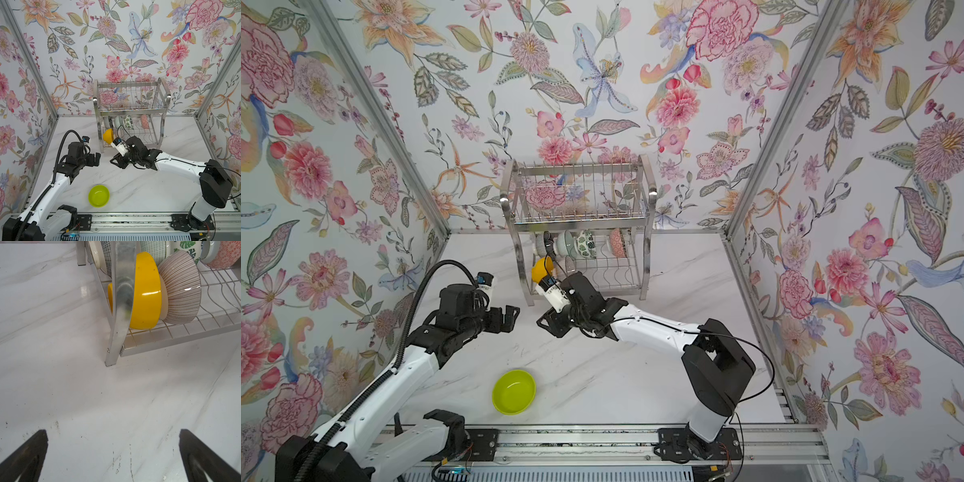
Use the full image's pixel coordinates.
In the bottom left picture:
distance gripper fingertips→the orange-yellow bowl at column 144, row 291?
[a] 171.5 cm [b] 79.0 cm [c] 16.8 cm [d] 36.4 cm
c
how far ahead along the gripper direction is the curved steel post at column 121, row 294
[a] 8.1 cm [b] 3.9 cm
a
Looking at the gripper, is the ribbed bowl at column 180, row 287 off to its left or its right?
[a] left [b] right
b
